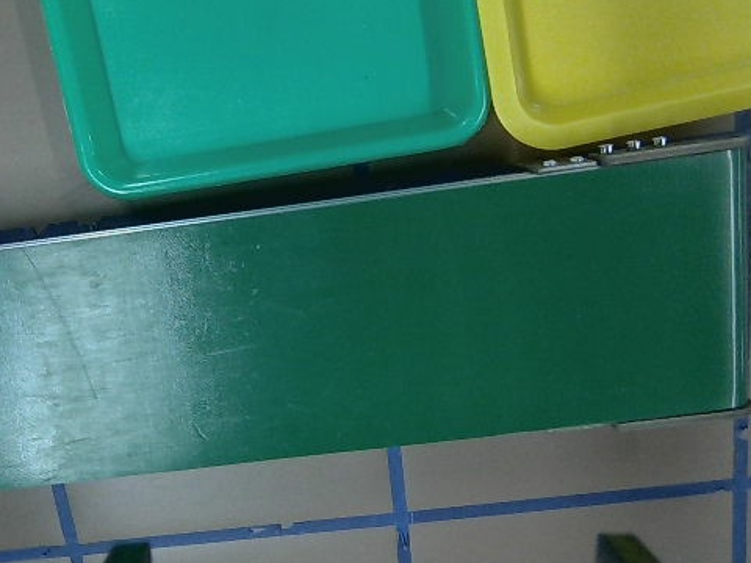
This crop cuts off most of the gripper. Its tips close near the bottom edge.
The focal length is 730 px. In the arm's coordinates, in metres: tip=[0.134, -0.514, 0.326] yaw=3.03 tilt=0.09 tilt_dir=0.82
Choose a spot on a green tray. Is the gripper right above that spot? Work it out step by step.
Green tray: at (241, 49)
Where the gripper would land: (360, 311)
Offset right in the picture: about -0.071 m
Offset up in the picture: about 0.154 m
Picture right, in the arm's axes = (cos(yaw), sin(yaw)) = (cos(3.03), sin(3.03)) = (-0.994, 0.111)
Picture up, in the arm's axes = (-sin(yaw), cos(yaw)) = (-0.111, -0.994)
Move = offset right * picture right + offset up * picture up = -0.071 * (-0.994, 0.111) + 0.154 * (-0.111, -0.994) = (0.053, -0.161) m
Goal = tip + move = (0.134, -0.514) + (0.053, -0.161) = (0.187, -0.675) m
Distance to move = sqrt(0.053^2 + (-0.161)^2) = 0.169 m
Lined up (within 0.02 m)? 0.169 >= 0.02, so no
